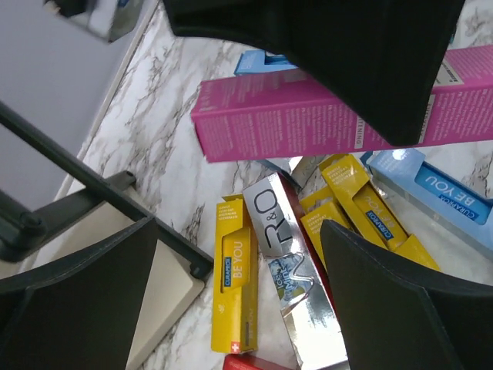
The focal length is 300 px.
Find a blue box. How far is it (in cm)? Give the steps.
Pixel: (445, 200)
Edges: (426, 215), (452, 178)
Apparent size = sqrt((452 - 426)^2 + (215 - 178)^2) = 45 px
Physical size: about 4.0 cm
Distance from the camera = focal length * physical size / apparent size = 300 * 4.0 / 45 = 26.7 cm
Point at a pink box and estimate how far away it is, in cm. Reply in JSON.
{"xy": [274, 115], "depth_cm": 14.7}
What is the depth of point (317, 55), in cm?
11.9
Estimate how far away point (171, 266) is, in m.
0.37
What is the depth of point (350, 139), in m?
0.15
